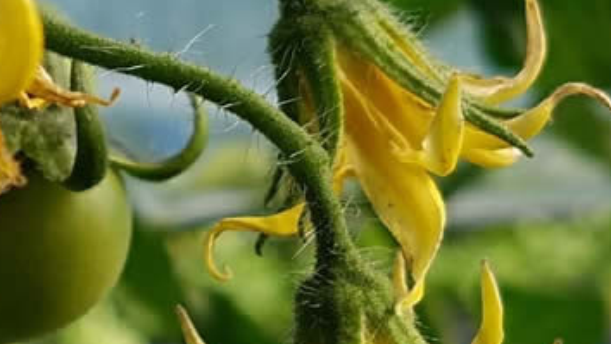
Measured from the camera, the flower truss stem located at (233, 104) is 5 in away.
